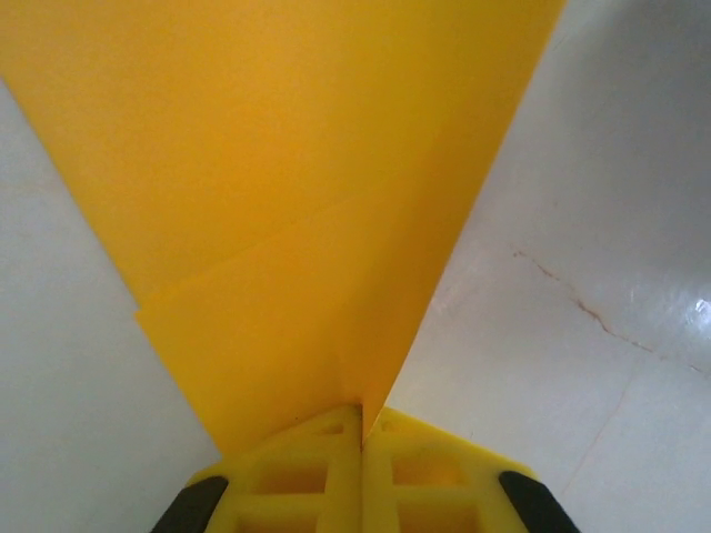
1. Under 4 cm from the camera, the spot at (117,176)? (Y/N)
N
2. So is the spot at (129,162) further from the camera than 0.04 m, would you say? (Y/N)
Y
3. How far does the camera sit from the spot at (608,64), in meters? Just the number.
0.110
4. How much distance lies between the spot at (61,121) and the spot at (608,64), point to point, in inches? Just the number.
4.9
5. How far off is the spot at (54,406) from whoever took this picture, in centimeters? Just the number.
7.8
